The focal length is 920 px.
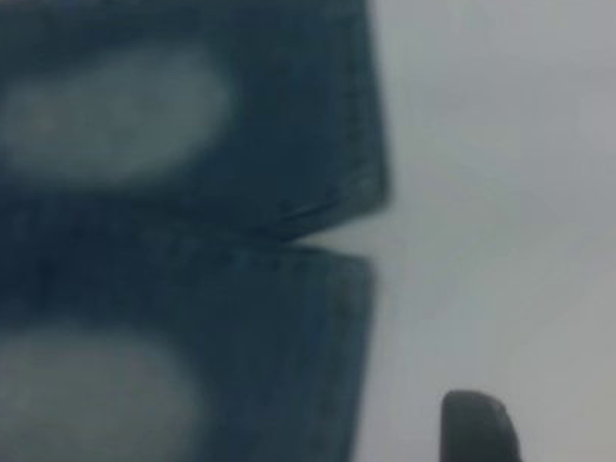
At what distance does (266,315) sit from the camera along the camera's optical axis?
52.5 cm

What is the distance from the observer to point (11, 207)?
605 millimetres

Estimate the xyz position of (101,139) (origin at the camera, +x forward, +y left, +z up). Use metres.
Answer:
(0.611, 0.136, 0.061)

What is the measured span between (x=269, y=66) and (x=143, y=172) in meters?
0.108

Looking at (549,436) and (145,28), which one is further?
(145,28)

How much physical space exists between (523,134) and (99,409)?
0.292 metres

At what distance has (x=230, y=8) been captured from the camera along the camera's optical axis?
63.2 cm

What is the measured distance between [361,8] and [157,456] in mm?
313

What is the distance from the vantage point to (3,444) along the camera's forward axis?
533 mm

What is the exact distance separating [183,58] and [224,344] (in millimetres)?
209

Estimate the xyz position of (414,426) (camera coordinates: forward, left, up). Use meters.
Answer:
(0.488, -0.056, -0.102)

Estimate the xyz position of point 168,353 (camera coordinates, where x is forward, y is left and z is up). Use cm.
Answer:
(53.1, 8.0, -7.0)

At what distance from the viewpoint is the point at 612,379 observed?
18.61 inches

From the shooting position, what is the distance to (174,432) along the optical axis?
51.0 cm

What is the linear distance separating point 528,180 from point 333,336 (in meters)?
0.144

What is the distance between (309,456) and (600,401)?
1.305ft

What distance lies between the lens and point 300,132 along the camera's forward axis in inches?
22.71

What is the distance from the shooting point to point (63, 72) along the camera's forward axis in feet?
2.123

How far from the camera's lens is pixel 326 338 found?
51.3cm
